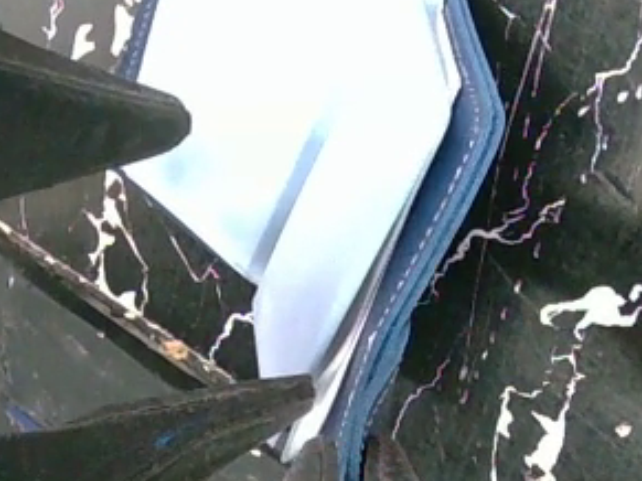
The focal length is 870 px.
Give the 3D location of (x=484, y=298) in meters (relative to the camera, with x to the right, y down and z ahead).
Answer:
(0.040, 0.015, 0.212)

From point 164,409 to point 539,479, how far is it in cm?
11.1

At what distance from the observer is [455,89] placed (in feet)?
0.507

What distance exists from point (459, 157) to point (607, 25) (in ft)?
0.198

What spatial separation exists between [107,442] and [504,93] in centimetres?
11.8

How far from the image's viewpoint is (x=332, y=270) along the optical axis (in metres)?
0.181

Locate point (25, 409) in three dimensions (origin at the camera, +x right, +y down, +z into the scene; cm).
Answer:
(-12.1, 6.9, 35.4)

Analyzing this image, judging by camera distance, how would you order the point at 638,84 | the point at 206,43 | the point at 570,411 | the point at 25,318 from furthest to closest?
the point at 25,318, the point at 206,43, the point at 570,411, the point at 638,84

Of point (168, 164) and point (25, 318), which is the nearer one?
point (168, 164)

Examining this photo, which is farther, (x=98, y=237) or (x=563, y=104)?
(x=98, y=237)

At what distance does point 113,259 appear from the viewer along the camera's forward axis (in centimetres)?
29.4

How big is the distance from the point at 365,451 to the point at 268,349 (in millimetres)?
71

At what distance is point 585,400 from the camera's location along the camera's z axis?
20.1 cm

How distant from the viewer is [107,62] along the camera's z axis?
0.274 m

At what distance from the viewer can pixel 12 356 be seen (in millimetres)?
350

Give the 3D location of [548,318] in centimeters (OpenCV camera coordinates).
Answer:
(5.4, 1.9, 20.3)

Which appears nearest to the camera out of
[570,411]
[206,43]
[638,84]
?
[638,84]

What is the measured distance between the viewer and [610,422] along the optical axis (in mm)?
198

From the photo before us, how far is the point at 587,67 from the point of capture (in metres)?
0.186

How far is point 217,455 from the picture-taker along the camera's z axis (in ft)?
0.539

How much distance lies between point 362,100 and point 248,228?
52 millimetres

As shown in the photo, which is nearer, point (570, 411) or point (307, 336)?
point (307, 336)

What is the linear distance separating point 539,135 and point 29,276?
213mm
